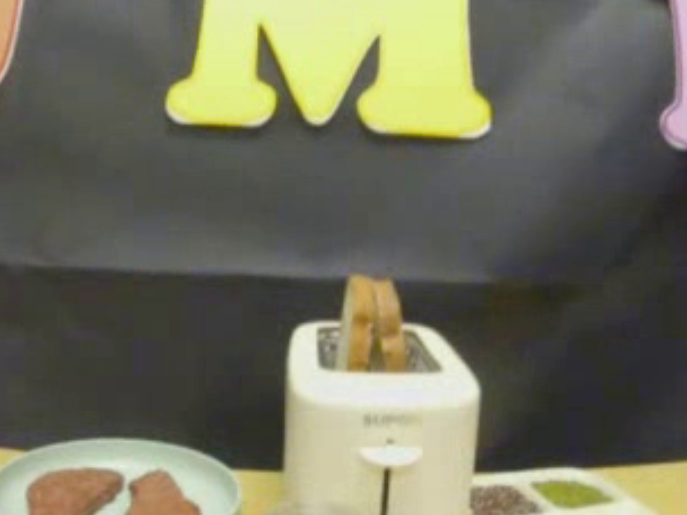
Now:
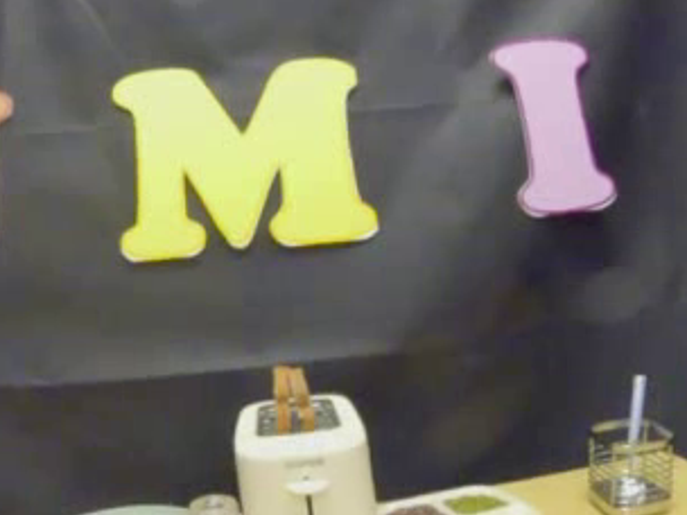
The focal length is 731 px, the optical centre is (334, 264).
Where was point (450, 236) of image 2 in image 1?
[573, 153]
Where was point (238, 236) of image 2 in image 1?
[316, 109]
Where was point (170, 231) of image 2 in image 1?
[232, 92]
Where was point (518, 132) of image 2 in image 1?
[668, 46]
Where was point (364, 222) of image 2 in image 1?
[474, 117]
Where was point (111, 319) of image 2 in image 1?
[140, 194]
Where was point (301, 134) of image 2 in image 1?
[411, 1]
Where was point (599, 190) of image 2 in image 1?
out of view
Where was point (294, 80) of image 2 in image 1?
out of view
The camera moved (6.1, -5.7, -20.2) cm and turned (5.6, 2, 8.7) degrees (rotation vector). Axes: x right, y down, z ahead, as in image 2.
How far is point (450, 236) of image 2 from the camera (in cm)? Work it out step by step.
Same point in image 1: (573, 153)
Lens distortion: too large to triangulate
Depth by eye ≈ 98.5 cm
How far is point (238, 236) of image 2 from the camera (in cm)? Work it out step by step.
Same point in image 1: (316, 109)
Lens distortion: too large to triangulate
Depth by eye ≈ 94.8 cm
